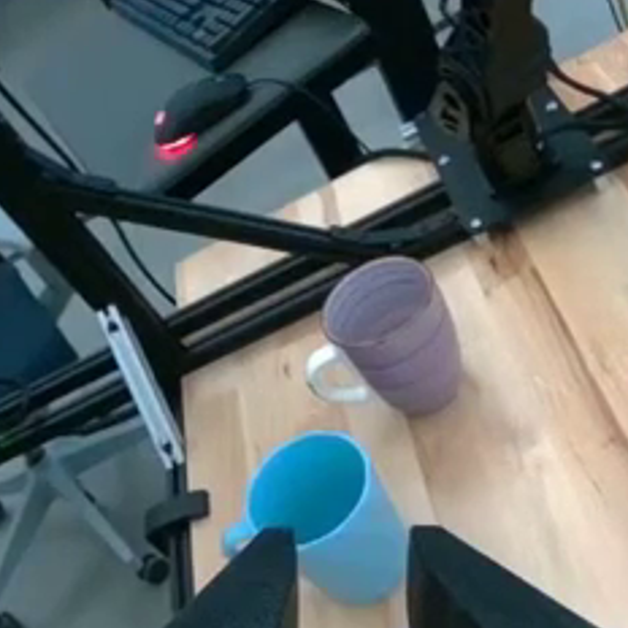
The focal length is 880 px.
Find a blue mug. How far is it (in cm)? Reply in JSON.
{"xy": [318, 496], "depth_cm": 59.9}
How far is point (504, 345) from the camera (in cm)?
68.5
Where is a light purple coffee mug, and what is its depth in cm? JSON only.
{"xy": [383, 320], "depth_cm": 64.8}
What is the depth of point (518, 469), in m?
0.609
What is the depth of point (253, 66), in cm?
106.2
